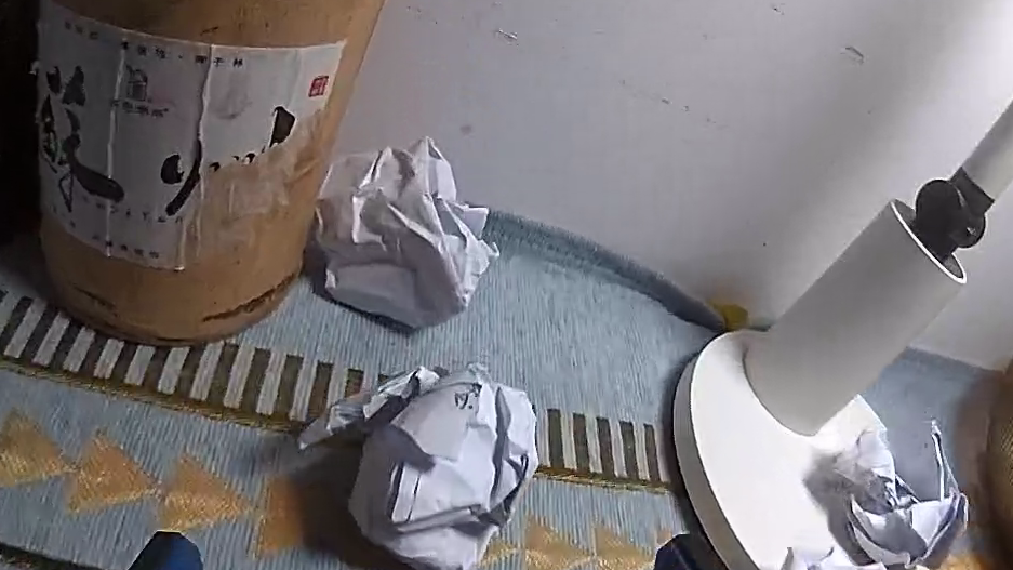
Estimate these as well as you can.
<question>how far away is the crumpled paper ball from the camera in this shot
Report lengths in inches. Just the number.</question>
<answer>6.3</answer>
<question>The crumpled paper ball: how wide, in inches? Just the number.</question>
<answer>2.0</answer>
